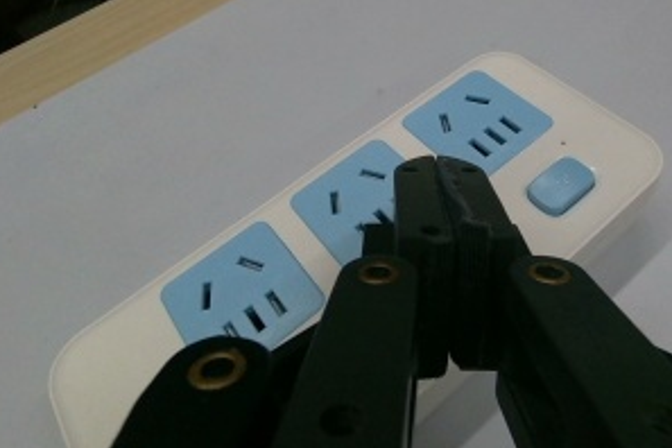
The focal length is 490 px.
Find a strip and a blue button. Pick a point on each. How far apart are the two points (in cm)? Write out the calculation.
Strip: pixel (295, 220), depth: about 13.7 cm
Blue button: pixel (560, 188), depth: about 13.1 cm
Difference across the image: about 7.2 cm
Depth difference = 13.7 - 13.1 = 0.6 cm
Straight-line distance = sqrt(difference across the image^2 + depth difference^2) = sqrt(7.2^2 + 0.6^2) = 7.2 cm
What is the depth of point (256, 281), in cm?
12.8
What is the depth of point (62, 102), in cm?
22.3
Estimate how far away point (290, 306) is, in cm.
12.3
